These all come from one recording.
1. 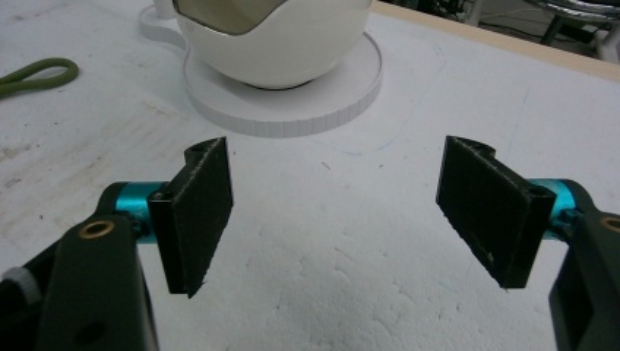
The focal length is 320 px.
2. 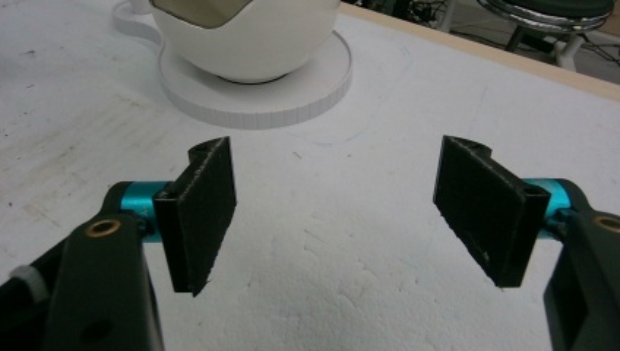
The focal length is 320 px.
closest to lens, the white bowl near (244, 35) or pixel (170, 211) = pixel (170, 211)
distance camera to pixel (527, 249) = 0.078 m
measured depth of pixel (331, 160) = 0.217 m
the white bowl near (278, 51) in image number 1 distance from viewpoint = 0.188 m
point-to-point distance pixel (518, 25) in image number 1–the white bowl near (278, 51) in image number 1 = 1.970 m
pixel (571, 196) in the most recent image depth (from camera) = 0.081 m
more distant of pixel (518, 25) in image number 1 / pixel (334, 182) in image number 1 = pixel (518, 25) in image number 1
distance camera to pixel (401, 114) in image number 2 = 0.253 m
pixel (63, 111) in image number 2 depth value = 0.236 m
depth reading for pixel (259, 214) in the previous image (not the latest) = 0.185 m
